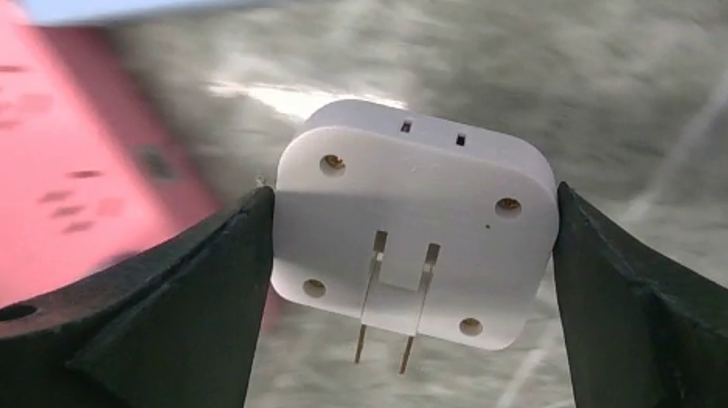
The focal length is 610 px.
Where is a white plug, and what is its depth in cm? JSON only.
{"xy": [416, 202], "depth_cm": 13.5}
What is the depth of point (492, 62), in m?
0.190
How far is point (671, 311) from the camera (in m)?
0.077
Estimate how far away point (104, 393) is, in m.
0.072
